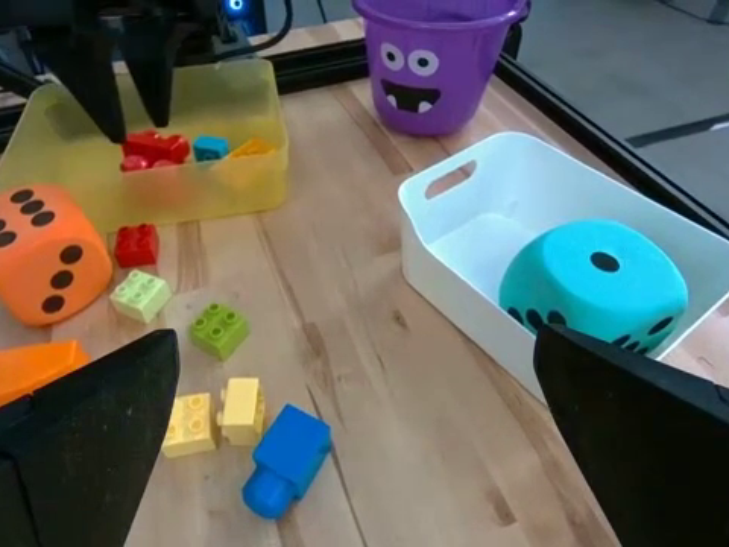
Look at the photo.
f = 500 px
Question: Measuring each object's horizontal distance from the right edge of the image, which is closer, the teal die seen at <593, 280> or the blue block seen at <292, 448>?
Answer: the teal die

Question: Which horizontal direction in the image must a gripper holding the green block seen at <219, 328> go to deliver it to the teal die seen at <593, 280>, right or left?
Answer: right

